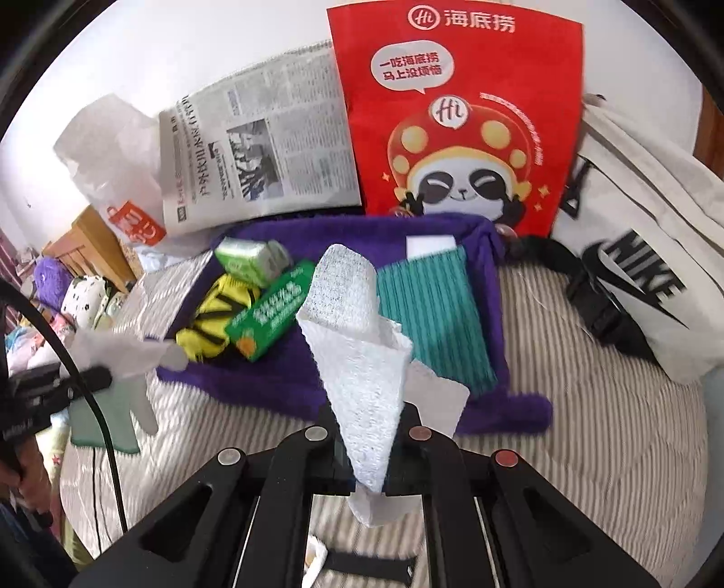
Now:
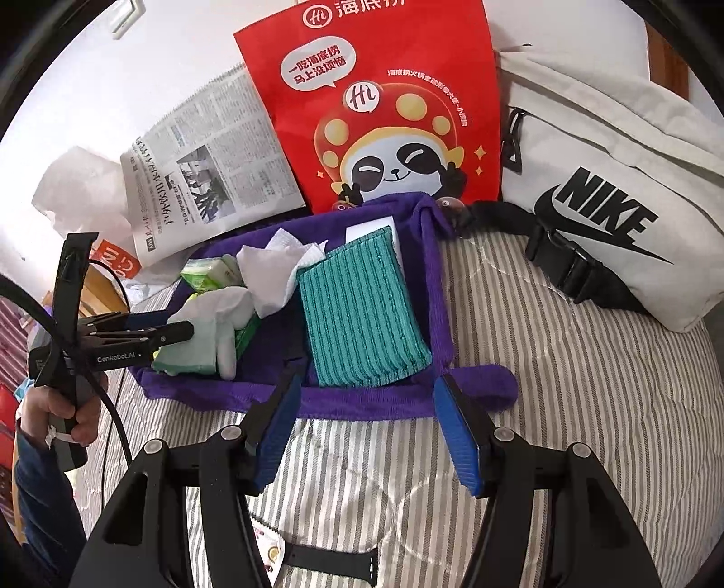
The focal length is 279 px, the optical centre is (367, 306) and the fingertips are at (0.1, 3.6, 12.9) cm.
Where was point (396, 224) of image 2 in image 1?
[453, 242]
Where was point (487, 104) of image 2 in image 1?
[562, 149]
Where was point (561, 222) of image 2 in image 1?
[603, 273]
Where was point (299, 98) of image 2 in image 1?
[383, 95]
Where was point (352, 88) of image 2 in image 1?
[441, 100]
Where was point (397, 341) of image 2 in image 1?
[465, 362]
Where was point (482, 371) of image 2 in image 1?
[530, 399]
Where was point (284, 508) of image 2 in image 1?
[325, 515]
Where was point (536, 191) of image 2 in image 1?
[586, 239]
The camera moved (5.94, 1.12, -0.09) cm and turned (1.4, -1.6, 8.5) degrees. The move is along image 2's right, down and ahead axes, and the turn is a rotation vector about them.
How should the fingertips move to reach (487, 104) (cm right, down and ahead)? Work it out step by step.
In image 1: (562, 149)
Lens distortion: too large to triangulate
Depth ≈ 18.8 cm
Right of the camera ≈ 10.9 cm
Down from the camera ≈ -18.6 cm
From the fingertips = (right, down, depth) - fingertips = (10.9, -18.6, 18.8) - (0.1, 3.6, 12.9) = (10.8, -22.2, 5.9) cm
If I closed now, would that point be between the fingertips? no
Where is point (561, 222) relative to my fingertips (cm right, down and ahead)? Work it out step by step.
In image 1: (603, 273)
Lens distortion: too large to triangulate
Depth ≈ 20.2 cm
Right of the camera ≈ 17.8 cm
Down from the camera ≈ -7.7 cm
From the fingertips = (right, down, depth) - fingertips = (17.8, -7.7, 20.2) - (0.1, 3.6, 12.9) = (17.7, -11.3, 7.3) cm
If I closed now, would that point be between the fingertips? no
